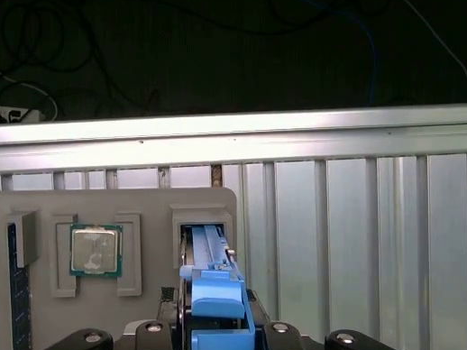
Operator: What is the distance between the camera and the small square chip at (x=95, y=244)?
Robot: 252 millimeters
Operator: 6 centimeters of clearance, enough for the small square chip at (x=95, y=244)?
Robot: yes
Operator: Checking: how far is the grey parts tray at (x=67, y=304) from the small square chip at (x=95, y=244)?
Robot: 55 millimeters
